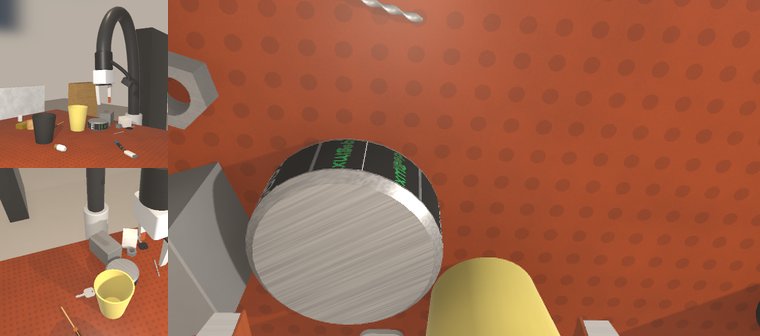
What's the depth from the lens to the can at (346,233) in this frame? 19.5 cm
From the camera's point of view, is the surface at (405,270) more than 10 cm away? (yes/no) yes
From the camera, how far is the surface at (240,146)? 20.9 cm
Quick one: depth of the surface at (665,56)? 20.7 cm
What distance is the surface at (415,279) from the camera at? 21.0 cm
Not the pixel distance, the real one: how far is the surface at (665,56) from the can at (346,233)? 15.2 cm
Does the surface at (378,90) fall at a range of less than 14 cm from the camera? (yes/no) no
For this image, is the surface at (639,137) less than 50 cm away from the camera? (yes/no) yes
